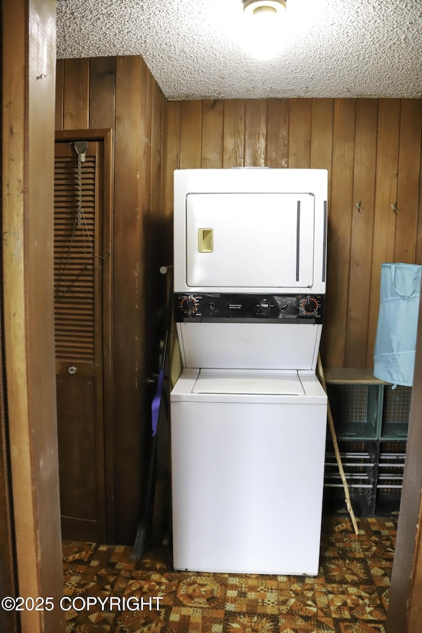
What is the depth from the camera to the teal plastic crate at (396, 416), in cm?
281.4
